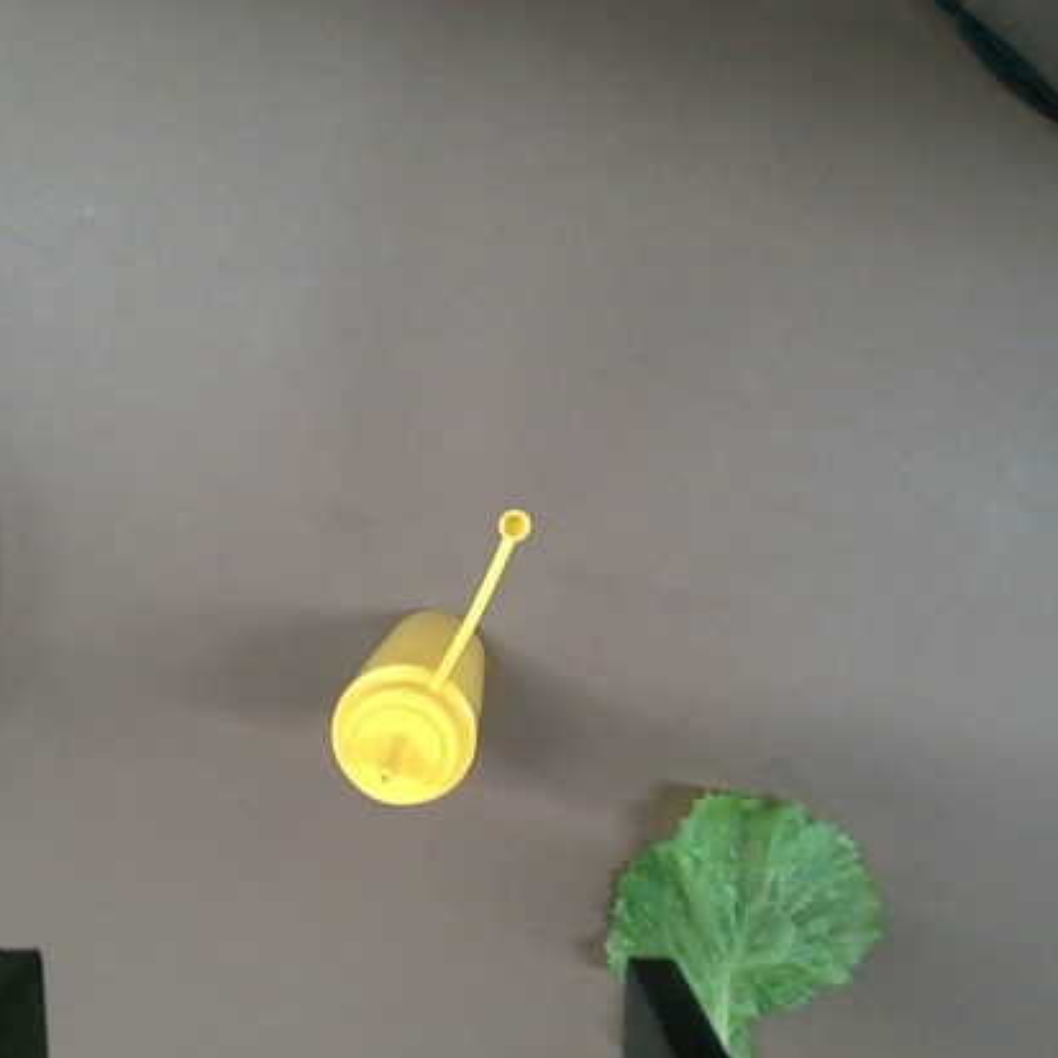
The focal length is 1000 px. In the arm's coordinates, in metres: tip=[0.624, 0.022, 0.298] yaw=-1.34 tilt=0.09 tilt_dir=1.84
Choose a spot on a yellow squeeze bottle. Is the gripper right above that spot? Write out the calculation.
Yellow squeeze bottle: at (406, 718)
Going straight down, the gripper lands at: (411, 755)
Gap right in the picture ≈ -0.001 m
Gap up in the picture ≈ 0.012 m
Picture right, in the arm's axes = (cos(yaw), sin(yaw)) = (cos(-1.34), sin(-1.34)) = (0.229, -0.973)
Picture up, in the arm's axes = (-sin(yaw), cos(yaw)) = (0.973, 0.229)
Move = gap right × picture right + gap up × picture up = -0.001 × (0.229, -0.973) + 0.012 × (0.973, 0.229) = (0.011, 0.004) m
Target = tip + move = (0.624, 0.022) + (0.011, 0.004) = (0.635, 0.026) m
Length of the move = √(0.011² + 0.004²) = 0.012 m
Lined up (within 0.02 m)? 0.012 < 0.02, so yes
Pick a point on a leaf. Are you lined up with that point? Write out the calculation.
Leaf: at (756, 897)
Going straight down, the gripper lands at: (411, 755)
Gap right in the picture ≈ 0.145 m
Gap up in the picture ≈ -0.100 m
Picture right, in the arm's axes = (cos(yaw), sin(yaw)) = (cos(-1.34), sin(-1.34)) = (0.229, -0.973)
Picture up, in the arm's axes = (-sin(yaw), cos(yaw)) = (0.973, 0.229)
Move = gap right × picture right + gap up × picture up = 0.145 × (0.229, -0.973) + (-0.100) × (0.973, 0.229) = (-0.064, -0.164) m
Target = tip + move = (0.624, 0.022) + (-0.064, -0.164) = (0.560, -0.142) m
Length of the move = √((-0.064)² + (-0.164)²) = 0.176 m
Lined up (within 0.02 m)? 0.176 ≥ 0.02, so no
